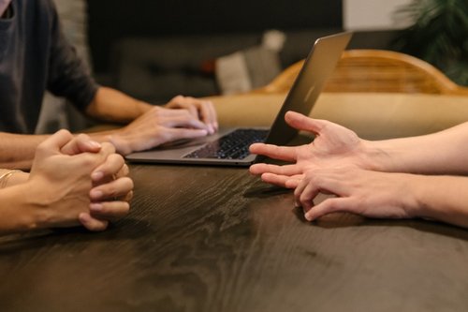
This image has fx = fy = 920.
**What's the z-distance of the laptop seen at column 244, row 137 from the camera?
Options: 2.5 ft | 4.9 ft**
4.9 ft

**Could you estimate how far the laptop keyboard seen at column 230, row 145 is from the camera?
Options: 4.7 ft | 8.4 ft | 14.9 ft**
4.7 ft

